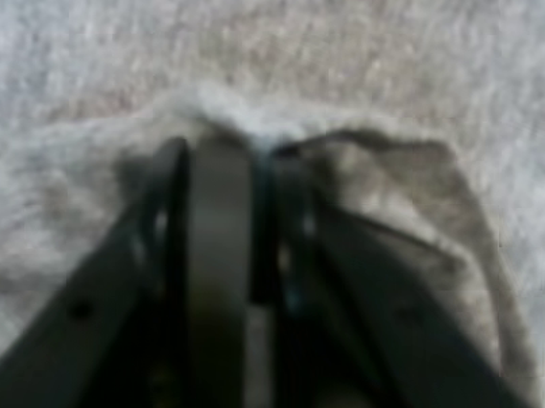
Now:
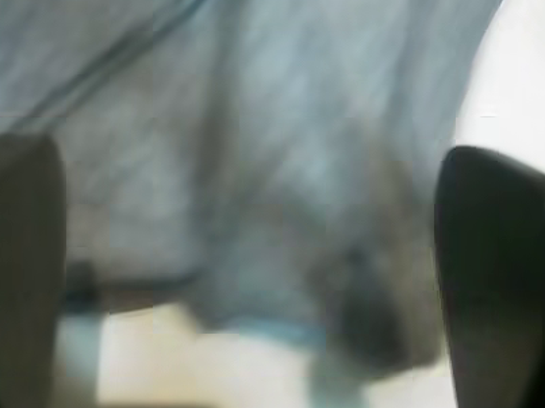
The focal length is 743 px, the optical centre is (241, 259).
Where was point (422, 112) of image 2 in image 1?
out of view
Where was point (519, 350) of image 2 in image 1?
on the gripper
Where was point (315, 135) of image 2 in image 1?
out of view
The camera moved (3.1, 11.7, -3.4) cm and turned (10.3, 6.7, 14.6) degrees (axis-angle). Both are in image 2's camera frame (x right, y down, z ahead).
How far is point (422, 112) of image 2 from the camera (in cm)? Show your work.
Match in image 1: out of view, so can't triangulate
Depth by eye ≈ 21.3 cm
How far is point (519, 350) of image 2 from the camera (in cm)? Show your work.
Match in image 1: it moves with the camera, so can't triangulate
Depth by eye ≈ 8.1 cm
